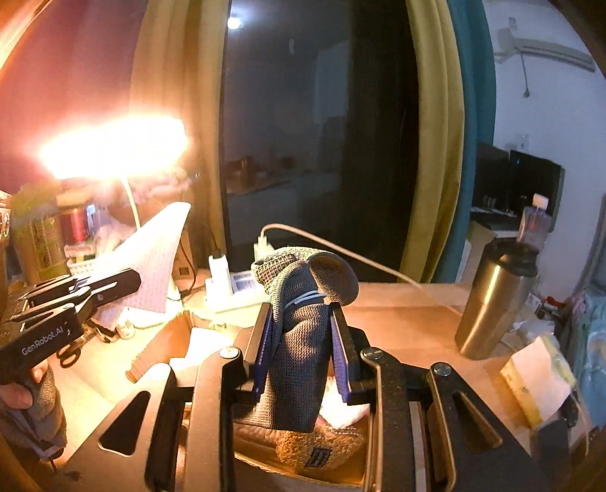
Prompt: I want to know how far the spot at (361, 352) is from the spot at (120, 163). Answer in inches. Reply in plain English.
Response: The real-world distance between the spot at (361, 352) and the spot at (120, 163) is approximately 10.3 in.

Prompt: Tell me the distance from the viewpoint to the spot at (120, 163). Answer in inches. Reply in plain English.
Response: The camera is separated from the spot at (120, 163) by 6.9 in.

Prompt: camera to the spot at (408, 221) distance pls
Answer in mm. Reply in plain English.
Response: The camera sees the spot at (408, 221) at a depth of 833 mm.

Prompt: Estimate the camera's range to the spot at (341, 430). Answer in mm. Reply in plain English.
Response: The distance from the camera to the spot at (341, 430) is 151 mm.

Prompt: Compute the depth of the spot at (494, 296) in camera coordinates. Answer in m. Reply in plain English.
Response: Measured from the camera, the spot at (494, 296) is 0.204 m away.

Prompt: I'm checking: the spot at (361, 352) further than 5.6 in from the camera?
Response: no

